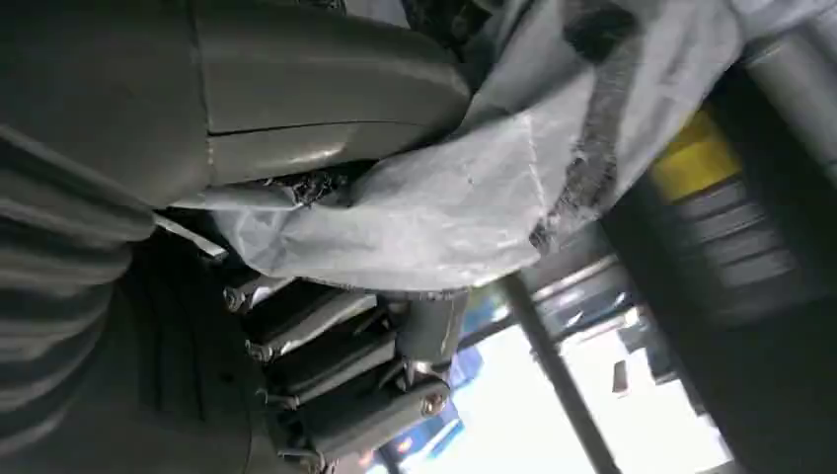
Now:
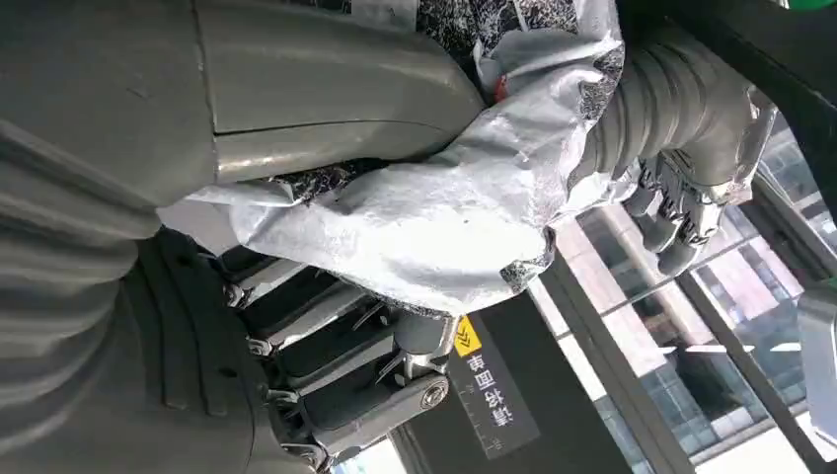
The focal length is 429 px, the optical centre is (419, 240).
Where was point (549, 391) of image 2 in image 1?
[797, 216]
